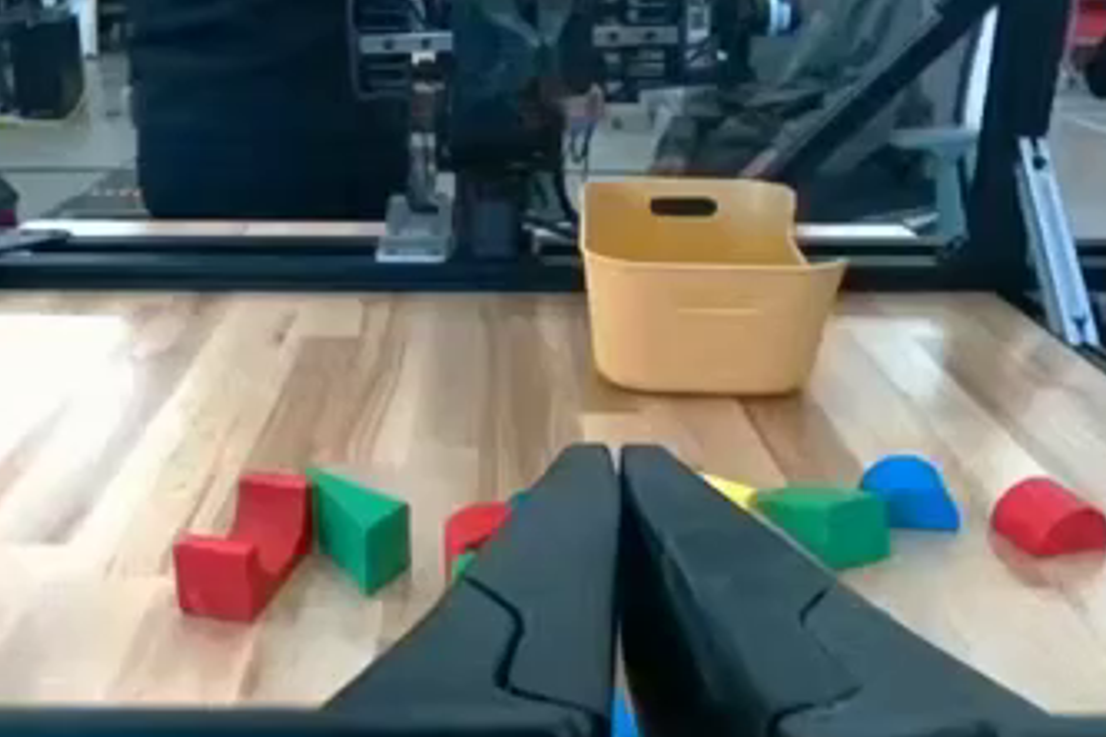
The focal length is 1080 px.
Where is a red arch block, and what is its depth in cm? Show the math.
Position in the image: (234, 569)
Edge pixels: (185, 610), (307, 487)
Apparent size = sqrt((307 - 185)^2 + (610 - 487)^2) = 173 px
Actual size: about 6.6 cm
Distance from the camera = focal length * actual size / apparent size = 1080 * 6.6 / 173 = 41.2 cm
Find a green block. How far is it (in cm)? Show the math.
Position in the image: (360, 519)
Edge pixels: (358, 485), (367, 591)
Apparent size = sqrt((367 - 358)^2 + (591 - 485)^2) = 106 px
Actual size: about 4.1 cm
Distance from the camera = focal length * actual size / apparent size = 1080 * 4.1 / 106 = 41.8 cm
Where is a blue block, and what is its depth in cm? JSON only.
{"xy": [905, 483], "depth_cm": 46.7}
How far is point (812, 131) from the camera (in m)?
0.738
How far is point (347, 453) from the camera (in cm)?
52.5
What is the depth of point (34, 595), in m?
0.411
